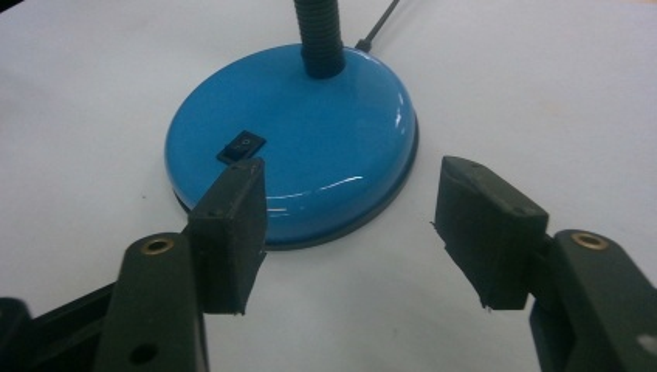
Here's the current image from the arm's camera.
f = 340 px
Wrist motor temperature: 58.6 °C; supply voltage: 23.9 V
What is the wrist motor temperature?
The wrist motor temperature is 58.6 °C.
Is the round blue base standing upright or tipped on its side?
Standing upright
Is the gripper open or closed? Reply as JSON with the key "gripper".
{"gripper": "open"}
Calculate the distance from the rocker switch at 240,144 to the point at 626,76. Measure in centimeters. Just the number.
22.8
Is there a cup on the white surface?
No, there is no cup in view.
